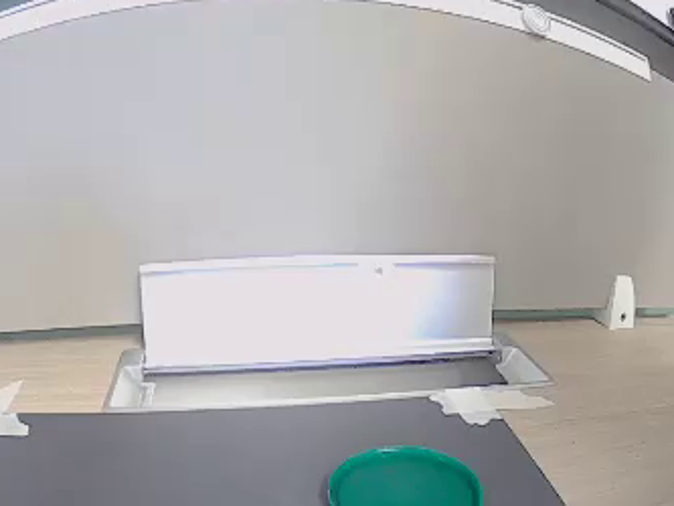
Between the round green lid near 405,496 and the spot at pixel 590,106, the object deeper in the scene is the spot at pixel 590,106.
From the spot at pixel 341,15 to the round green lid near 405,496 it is 36.7 centimeters.
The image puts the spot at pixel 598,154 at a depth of 50.1 centimeters.
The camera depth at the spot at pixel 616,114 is 49.3 centimeters.
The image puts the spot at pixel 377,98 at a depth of 45.6 centimeters.
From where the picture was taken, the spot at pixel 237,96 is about 43.8 centimeters away.
